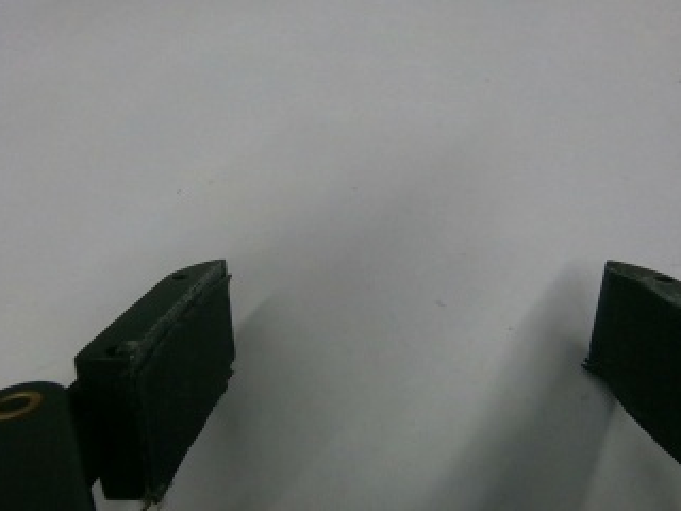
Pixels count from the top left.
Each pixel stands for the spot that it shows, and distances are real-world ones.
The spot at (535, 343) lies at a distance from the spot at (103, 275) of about 110 mm.
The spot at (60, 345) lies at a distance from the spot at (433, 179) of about 104 mm.
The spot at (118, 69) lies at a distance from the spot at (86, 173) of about 42 mm.
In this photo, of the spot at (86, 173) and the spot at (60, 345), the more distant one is the spot at (86, 173).
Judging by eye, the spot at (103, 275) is 124 mm from the camera.
